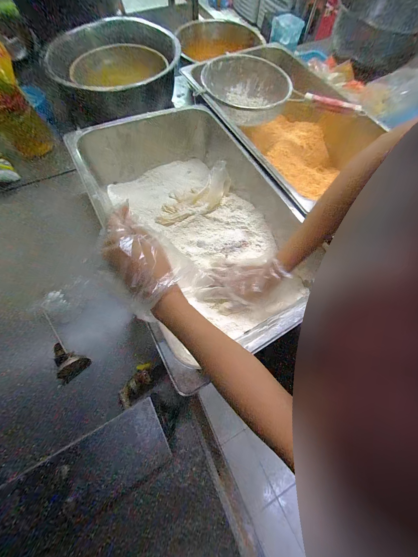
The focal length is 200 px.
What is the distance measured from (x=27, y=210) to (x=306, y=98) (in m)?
0.766

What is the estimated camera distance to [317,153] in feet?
1.894

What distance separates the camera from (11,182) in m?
0.527

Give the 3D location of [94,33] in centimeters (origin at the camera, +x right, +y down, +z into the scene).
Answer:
(-36.7, -79.7, 63.7)

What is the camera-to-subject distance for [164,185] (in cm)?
54.9

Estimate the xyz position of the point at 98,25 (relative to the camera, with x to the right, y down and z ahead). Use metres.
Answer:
(-0.350, -0.809, 0.622)

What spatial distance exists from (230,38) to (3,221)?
0.948 metres

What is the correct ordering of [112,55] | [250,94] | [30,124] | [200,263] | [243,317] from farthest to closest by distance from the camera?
1. [112,55]
2. [250,94]
3. [30,124]
4. [200,263]
5. [243,317]

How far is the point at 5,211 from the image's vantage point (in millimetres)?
522

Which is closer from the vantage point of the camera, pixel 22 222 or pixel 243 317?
pixel 243 317

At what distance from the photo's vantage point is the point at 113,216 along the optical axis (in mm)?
245

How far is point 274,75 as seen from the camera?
0.537m

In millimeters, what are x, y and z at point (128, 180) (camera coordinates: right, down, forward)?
(-212, -265, 540)

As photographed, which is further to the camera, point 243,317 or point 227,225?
point 227,225

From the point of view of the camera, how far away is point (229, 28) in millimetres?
663

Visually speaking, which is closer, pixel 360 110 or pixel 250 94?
pixel 360 110

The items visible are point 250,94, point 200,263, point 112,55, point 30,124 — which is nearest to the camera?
point 200,263

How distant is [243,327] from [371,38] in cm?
112.5

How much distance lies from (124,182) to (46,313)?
36.1cm

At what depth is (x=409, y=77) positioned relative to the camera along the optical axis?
21.25 inches

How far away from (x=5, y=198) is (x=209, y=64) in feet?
2.035

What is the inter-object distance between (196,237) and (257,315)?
0.234m

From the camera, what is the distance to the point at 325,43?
769 mm
